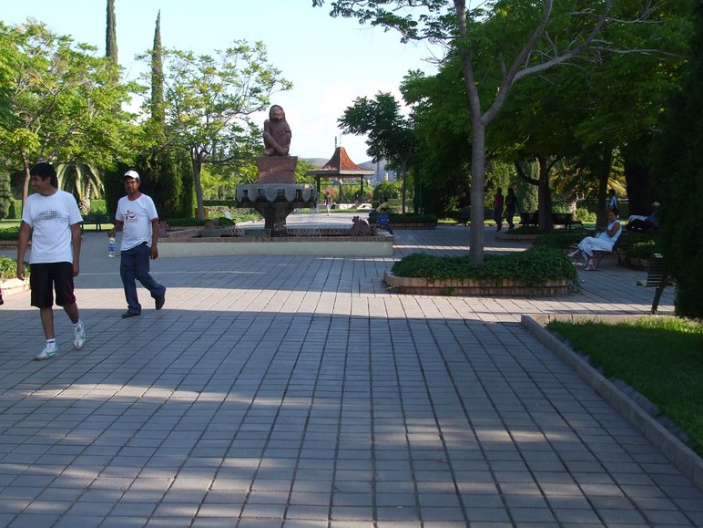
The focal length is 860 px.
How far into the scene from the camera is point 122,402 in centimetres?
653

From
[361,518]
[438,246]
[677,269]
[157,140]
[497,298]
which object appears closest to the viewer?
[361,518]

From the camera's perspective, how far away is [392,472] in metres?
4.95

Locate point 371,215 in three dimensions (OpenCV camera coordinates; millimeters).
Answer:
(896, -2231, 40241)

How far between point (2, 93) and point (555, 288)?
34.1 ft

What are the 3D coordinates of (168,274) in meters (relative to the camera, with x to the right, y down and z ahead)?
(-3.55, 0.21, 16.53)

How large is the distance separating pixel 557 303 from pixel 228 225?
22.1 metres

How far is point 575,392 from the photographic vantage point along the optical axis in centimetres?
697

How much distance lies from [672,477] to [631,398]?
147cm

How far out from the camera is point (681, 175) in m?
7.45

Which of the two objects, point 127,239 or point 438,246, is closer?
point 127,239

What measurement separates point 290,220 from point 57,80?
89.8 feet

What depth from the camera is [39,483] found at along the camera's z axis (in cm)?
468

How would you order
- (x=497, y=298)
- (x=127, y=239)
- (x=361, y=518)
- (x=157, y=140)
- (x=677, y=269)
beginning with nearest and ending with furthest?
(x=361, y=518)
(x=677, y=269)
(x=127, y=239)
(x=497, y=298)
(x=157, y=140)

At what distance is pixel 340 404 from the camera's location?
6.55 m

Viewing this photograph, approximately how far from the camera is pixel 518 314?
11.3m

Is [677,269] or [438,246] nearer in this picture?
[677,269]

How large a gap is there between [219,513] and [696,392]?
368 cm

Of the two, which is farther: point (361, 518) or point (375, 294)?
point (375, 294)

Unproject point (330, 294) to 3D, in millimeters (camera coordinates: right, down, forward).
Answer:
(-333, 466, 13352)

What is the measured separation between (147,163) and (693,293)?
32.5m

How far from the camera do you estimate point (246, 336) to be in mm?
9422

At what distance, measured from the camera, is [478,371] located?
25.4ft
